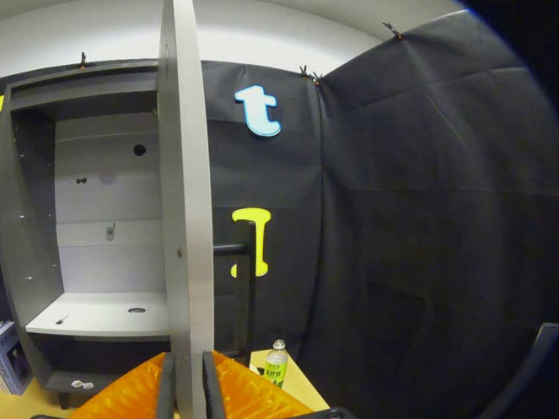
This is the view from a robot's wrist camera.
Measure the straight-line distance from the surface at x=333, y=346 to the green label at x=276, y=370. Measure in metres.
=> 0.596 m
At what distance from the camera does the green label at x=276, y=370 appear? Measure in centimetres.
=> 62.4 cm
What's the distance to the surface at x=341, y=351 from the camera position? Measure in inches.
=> 42.1 in
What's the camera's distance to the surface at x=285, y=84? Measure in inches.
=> 46.8 in
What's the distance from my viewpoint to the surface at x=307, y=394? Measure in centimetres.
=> 60.5 cm
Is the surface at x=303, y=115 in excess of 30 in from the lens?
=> Yes
